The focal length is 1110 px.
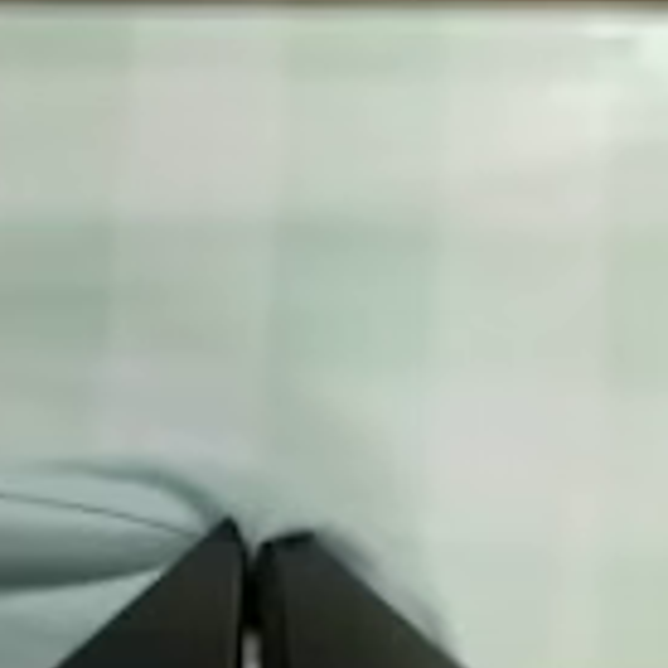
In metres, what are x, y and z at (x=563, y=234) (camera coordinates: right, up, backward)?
(0.054, 0.023, -0.267)

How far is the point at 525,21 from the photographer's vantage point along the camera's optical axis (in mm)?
280

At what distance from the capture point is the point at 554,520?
0.836ft

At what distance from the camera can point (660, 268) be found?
265 millimetres

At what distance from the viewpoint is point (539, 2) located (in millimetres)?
282

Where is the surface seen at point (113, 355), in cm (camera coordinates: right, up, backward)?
(-5.3, -0.5, -26.3)

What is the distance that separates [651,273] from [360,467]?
8.1cm

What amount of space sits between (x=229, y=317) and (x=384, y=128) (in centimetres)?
6.0

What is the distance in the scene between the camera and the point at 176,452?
25.8 centimetres

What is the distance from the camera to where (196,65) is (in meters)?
0.279

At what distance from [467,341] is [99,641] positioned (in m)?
0.143

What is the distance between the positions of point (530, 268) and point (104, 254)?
0.336 ft

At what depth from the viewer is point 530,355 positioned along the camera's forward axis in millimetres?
262

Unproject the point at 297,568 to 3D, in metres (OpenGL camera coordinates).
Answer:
(-0.006, -0.036, -0.168)

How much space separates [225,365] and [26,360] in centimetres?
4.8

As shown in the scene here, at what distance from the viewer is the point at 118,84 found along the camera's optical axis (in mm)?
279

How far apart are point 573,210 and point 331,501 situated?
0.089m

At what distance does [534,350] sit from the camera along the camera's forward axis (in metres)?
0.262
